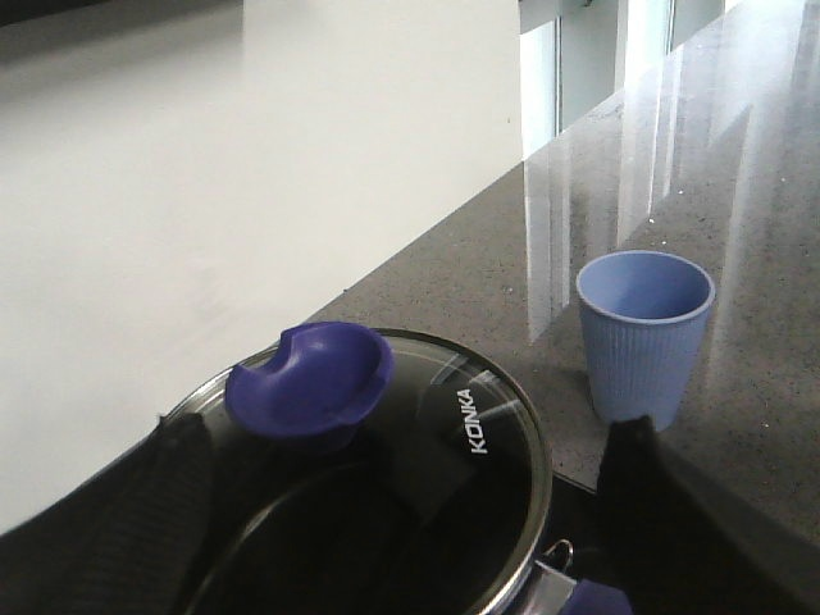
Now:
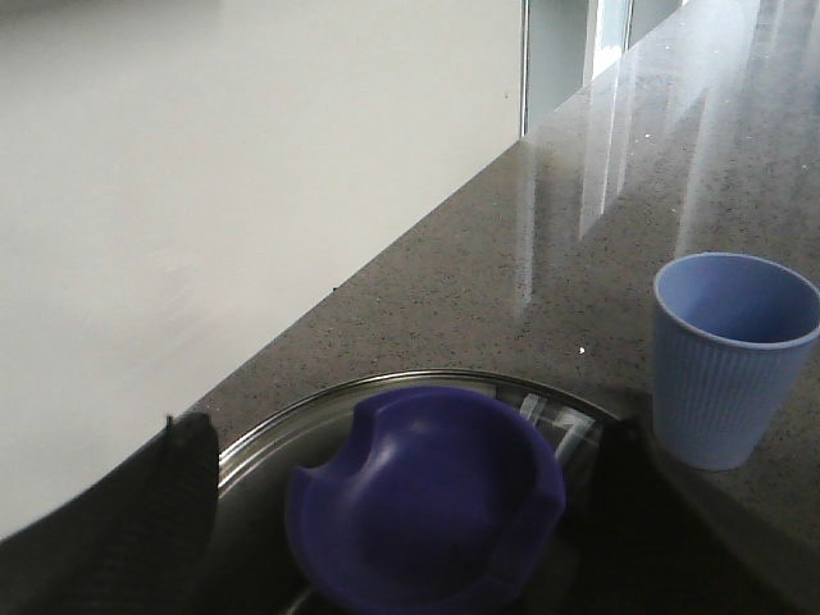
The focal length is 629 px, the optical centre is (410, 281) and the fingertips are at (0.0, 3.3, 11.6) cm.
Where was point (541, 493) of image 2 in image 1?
[377, 376]
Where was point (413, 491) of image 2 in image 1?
[307, 380]
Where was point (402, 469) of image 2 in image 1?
[304, 370]
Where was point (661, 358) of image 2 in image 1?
[585, 337]
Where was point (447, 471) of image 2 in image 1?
[331, 370]
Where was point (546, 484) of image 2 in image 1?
[381, 370]
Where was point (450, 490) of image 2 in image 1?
[329, 379]
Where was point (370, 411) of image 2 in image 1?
[291, 335]
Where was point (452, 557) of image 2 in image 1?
[320, 412]
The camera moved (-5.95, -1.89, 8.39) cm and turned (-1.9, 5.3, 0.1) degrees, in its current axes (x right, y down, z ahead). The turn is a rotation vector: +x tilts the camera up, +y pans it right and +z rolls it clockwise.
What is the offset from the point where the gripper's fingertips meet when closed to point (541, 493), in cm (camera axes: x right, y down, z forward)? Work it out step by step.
Same point in image 1: (377, 376)
Lens distortion: small
Corrected for the turn = (377, 376) rotated by (1.9, -5.3, -0.1) degrees = (319, 356)
Disparity in x = 319 - 541 = -222 px
Pixels from centre = 319 - 410 = -91 px
Depth = (focal length * move right - pixels from centre * move ahead) / disparity = (629 * (-5.95) - (-91) * 8.39) / (-222) = (-3742.55 - (-763.49)) / (-222) = -2979.06 / (-222) = 13.4 cm
Right of the camera = (x - centre x) * depth / focal length = (541 - 410) * 13.4 / 629 = 2.8 cm
Down from the camera = (y - centre y) * depth / focal length = (493 - 281) * 13.4 / 629 = 4.5 cm
From the fingertips = (right, down, depth) - fingertips = (2.8, 4.5, 13.4) - (0.0, 3.3, 11.6) = (2.8, 1.2, 1.8) cm
Is that point where the fingertips would close? maybe
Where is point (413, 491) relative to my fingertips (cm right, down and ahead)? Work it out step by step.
Same point in image 1: (307, 380)
Lens distortion: small
Corrected for the turn = (307, 380) rotated by (1.9, -5.3, -0.1) degrees = (247, 361)
Disparity in x = 247 - 413 = -166 px
Pixels from centre = 247 - 410 = -163 px
Depth = (focal length * move right - pixels from centre * move ahead) / disparity = (629 * (-5.95) - (-163) * 8.39) / (-166) = (-3742.55 - (-1367.57)) / (-166) = -2374.98 / (-166) = 14.3 cm
Right of the camera = (x - centre x) * depth / focal length = (413 - 410) * 14.3 / 629 = 0.1 cm
Down from the camera = (y - centre y) * depth / focal length = (491 - 281) * 14.3 / 629 = 4.8 cm
From the fingertips = (right, down, depth) - fingertips = (0.1, 4.8, 14.3) - (0.0, 3.3, 11.6) = (0.1, 1.5, 2.7) cm
Is that point where the fingertips would close? no
